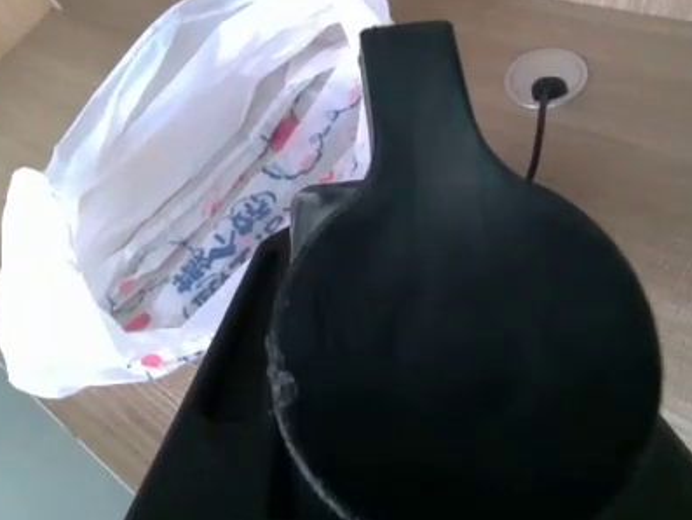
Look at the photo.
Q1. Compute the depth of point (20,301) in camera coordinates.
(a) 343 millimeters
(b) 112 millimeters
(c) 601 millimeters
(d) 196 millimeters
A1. a

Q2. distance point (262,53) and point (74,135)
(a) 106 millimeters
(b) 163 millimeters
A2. b

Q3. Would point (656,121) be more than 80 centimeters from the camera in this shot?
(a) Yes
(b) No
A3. b

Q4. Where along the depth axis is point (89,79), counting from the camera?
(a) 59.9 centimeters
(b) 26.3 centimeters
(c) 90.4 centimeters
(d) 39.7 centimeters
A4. a

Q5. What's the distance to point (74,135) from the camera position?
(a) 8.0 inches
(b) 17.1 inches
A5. b

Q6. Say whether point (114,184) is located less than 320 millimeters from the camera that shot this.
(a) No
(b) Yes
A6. a

